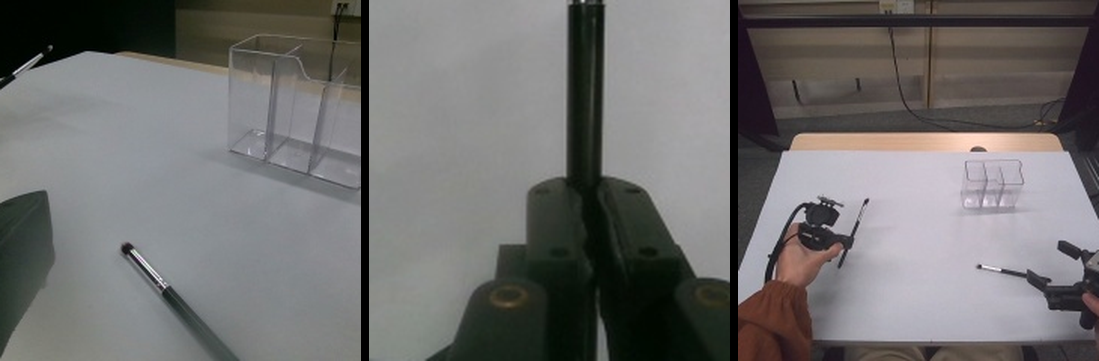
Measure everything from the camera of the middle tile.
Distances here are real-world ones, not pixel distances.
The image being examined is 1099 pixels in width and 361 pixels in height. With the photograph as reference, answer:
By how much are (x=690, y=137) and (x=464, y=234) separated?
0.080 meters

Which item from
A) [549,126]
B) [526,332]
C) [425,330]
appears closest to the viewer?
[526,332]

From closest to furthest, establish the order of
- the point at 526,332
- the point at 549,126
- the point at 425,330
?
the point at 526,332 < the point at 425,330 < the point at 549,126

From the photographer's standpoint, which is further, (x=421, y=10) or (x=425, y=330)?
(x=421, y=10)

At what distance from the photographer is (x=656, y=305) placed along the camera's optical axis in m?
0.075

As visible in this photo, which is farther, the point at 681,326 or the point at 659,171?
the point at 659,171

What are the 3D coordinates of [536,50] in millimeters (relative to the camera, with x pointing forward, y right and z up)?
(160, -4, 42)

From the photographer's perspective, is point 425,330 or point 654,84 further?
point 654,84

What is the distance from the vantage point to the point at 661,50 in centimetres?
16.8

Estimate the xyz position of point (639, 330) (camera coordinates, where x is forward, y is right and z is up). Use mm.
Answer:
(75, 14, -23)

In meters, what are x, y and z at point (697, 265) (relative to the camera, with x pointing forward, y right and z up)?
(0.153, 0.046, -0.027)

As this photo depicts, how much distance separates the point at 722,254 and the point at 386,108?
0.114m

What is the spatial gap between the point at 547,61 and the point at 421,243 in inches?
2.76

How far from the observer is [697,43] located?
17.1 centimetres

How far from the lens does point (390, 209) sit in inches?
5.51

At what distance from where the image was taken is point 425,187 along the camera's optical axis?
0.143m

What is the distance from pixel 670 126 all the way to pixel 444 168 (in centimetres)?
7.5

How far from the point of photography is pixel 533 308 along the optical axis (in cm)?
6.6

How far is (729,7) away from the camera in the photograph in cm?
17.7

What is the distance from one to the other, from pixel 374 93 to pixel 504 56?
42 mm

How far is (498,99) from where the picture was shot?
153 millimetres

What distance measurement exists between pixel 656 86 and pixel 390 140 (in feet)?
0.289

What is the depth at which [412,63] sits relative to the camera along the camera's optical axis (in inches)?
5.94
